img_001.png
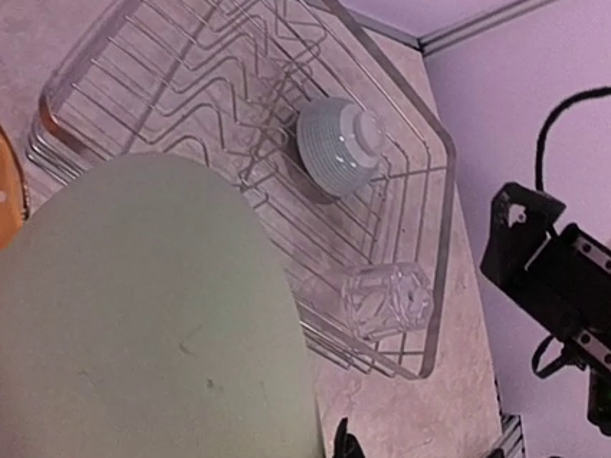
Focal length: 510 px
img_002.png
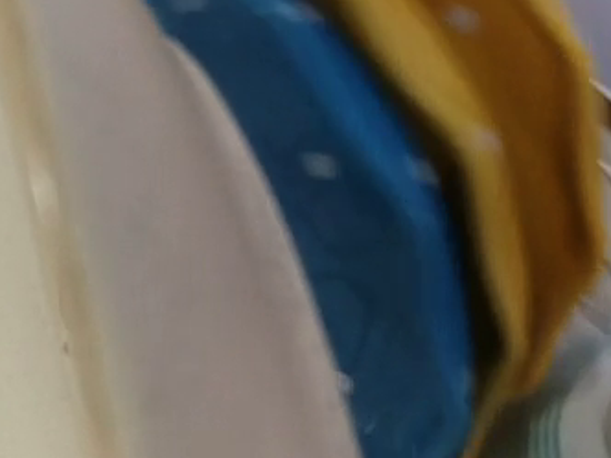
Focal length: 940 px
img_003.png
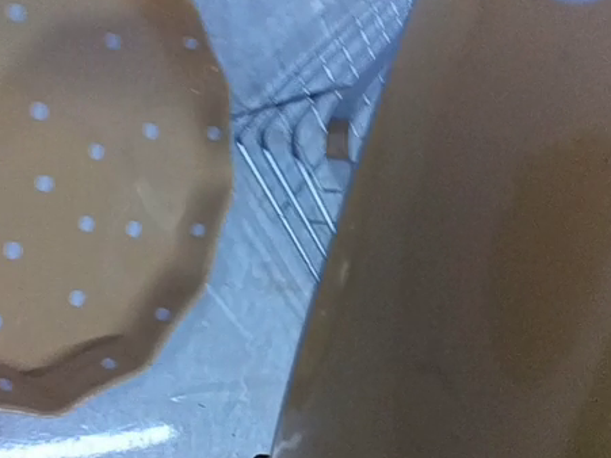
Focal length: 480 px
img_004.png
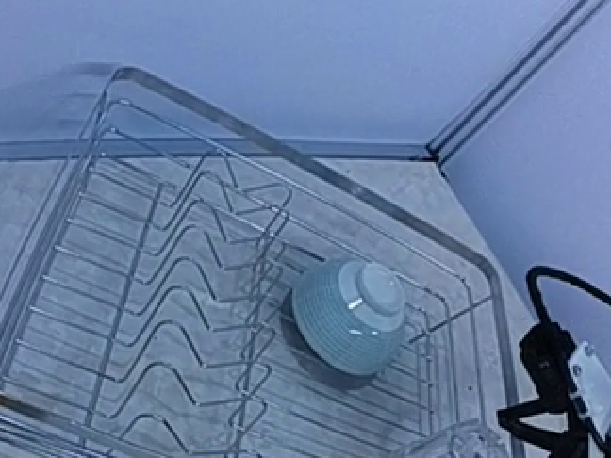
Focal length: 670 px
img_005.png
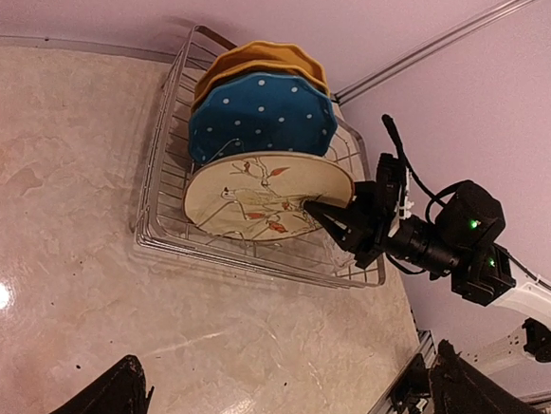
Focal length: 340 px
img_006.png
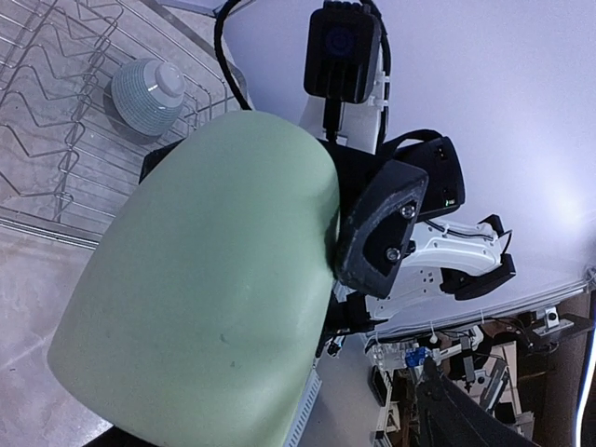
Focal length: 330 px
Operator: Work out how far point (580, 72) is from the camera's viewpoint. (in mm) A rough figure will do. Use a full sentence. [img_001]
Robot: Point (580, 72) has a depth from the camera of 751 mm.
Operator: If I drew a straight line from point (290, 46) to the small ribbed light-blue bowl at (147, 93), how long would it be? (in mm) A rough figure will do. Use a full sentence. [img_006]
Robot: The distance from point (290, 46) to the small ribbed light-blue bowl at (147, 93) is 496 mm.
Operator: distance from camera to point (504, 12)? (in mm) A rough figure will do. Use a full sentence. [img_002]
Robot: In camera coordinates, point (504, 12) has a depth of 224 mm.
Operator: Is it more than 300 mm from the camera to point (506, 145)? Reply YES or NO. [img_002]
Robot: NO
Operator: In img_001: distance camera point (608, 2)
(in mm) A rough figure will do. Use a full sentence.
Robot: The photo places point (608, 2) at a depth of 697 mm.
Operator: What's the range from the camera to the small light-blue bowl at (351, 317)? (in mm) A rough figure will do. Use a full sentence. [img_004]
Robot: The small light-blue bowl at (351, 317) appears at a camera distance of 541 mm.
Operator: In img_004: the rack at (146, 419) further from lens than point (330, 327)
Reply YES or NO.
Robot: NO
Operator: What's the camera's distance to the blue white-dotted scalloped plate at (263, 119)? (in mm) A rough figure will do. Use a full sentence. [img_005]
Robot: The distance between the lens and the blue white-dotted scalloped plate at (263, 119) is 419 mm.
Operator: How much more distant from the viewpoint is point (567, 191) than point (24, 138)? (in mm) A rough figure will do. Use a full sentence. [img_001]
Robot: Measured from the camera, point (567, 191) sits behind point (24, 138) by 454 mm.
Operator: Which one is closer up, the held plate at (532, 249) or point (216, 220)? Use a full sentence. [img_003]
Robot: For the held plate at (532, 249) versus point (216, 220), closer to the camera is the held plate at (532, 249).
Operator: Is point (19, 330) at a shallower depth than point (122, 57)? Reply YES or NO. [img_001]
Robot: YES
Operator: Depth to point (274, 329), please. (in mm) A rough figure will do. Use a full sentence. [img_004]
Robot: The depth of point (274, 329) is 580 mm.
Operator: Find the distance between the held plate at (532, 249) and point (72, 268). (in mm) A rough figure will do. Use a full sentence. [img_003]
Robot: The straight-line distance between the held plate at (532, 249) and point (72, 268) is 178 mm.
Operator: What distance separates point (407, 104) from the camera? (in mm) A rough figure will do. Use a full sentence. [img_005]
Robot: Relative to the camera, point (407, 104) sits at a depth of 846 mm.
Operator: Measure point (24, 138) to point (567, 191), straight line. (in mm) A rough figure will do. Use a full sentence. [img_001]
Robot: distance from point (24, 138) to point (567, 191) is roughly 795 mm
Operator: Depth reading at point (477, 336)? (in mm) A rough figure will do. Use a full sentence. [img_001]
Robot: From the lens, point (477, 336) is about 793 mm away.
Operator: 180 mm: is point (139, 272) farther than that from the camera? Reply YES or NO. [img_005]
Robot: YES
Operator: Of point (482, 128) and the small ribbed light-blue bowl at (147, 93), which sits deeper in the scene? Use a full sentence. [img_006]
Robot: Seen from the camera, of point (482, 128) and the small ribbed light-blue bowl at (147, 93) the further one is point (482, 128).
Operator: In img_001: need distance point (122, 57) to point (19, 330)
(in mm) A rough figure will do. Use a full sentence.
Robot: As the crow flies, point (122, 57) to point (19, 330) is 394 mm.
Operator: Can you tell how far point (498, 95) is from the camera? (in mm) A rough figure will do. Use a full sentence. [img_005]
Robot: From the lens, point (498, 95) is about 675 mm away.
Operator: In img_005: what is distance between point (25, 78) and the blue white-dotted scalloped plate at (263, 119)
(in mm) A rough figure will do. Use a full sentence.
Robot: The estimated distance from the blue white-dotted scalloped plate at (263, 119) to point (25, 78) is 316 mm.
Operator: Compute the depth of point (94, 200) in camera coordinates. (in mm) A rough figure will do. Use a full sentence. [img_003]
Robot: From where the picture was taken, point (94, 200) is about 188 mm away.
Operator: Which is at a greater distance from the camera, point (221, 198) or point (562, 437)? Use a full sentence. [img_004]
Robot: Of the pair point (221, 198) and point (562, 437), the one farther out is point (221, 198).
